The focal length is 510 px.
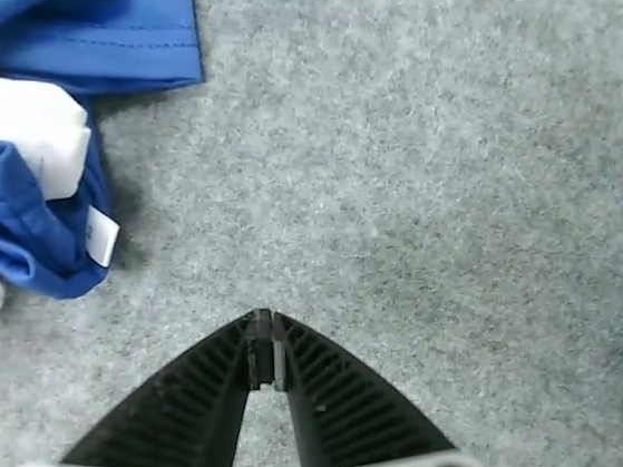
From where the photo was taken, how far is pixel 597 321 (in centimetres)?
18.4

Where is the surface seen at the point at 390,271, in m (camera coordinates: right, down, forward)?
(0.028, 0.013, 0.177)

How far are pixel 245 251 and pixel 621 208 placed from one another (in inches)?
5.15

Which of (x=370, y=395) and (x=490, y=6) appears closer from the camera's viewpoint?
(x=370, y=395)

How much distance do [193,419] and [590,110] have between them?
0.163 m

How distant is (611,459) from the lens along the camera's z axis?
18.9cm

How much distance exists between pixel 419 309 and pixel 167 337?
0.291 feet

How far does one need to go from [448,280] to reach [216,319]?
0.269ft

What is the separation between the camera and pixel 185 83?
0.164 meters

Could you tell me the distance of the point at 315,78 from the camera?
0.559 feet

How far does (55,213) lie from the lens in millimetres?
149

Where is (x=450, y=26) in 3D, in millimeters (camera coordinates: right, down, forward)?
(46, -69, 172)

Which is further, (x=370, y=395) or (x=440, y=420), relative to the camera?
(x=440, y=420)

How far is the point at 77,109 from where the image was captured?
0.433 feet

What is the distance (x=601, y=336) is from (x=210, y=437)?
15.5 cm

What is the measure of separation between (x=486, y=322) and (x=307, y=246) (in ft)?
0.226

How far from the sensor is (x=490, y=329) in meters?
0.182

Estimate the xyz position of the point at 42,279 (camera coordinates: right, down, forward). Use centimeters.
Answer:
(-7.1, 1.2, 13.2)

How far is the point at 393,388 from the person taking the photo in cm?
10.0

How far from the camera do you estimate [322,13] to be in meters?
0.169

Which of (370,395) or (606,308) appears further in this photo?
(606,308)
